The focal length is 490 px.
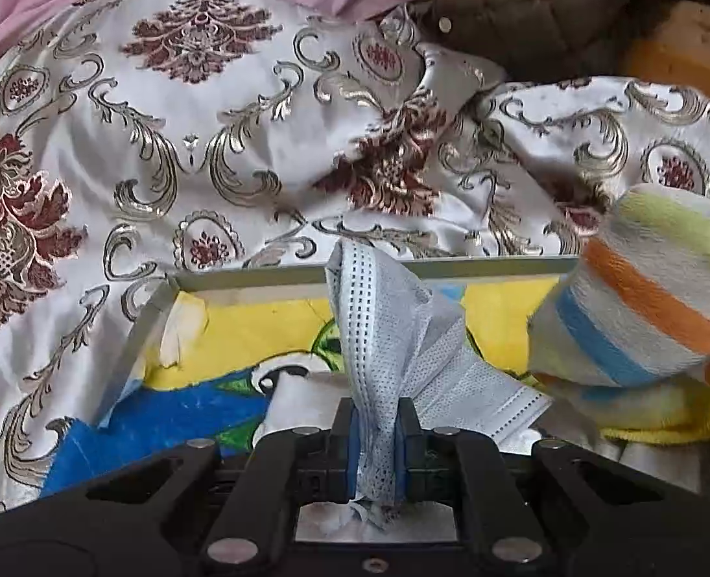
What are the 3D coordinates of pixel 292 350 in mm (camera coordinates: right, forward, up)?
(-41, 311, -40)

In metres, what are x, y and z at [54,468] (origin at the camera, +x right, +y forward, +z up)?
(-0.155, 0.201, -0.091)

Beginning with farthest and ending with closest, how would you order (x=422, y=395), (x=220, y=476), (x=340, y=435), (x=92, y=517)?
(x=422, y=395), (x=340, y=435), (x=220, y=476), (x=92, y=517)

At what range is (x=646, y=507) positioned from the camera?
6.1 cm

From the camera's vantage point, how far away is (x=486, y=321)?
309 millimetres

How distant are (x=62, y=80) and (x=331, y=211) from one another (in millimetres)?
325

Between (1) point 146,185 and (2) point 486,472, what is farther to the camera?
(1) point 146,185

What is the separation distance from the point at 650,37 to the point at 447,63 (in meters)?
0.27

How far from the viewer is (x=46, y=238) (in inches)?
14.27

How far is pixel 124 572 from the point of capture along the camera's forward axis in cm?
5.1

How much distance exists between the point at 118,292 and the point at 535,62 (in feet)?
1.82

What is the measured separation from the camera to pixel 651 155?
14.79 inches

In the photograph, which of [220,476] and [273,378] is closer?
[220,476]

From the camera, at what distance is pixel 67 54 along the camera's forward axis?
17.28 inches

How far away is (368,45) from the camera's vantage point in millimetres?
499

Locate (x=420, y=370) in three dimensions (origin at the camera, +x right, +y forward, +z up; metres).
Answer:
(0.021, 0.154, -0.026)

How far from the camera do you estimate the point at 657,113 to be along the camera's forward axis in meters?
0.38

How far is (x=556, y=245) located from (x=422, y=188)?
145 mm

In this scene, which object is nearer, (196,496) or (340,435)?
(196,496)

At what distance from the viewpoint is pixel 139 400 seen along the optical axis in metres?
0.28

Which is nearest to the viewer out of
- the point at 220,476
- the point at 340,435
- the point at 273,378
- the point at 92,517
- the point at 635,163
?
the point at 92,517

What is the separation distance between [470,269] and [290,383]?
16.1 centimetres

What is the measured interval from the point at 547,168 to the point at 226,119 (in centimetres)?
30.9
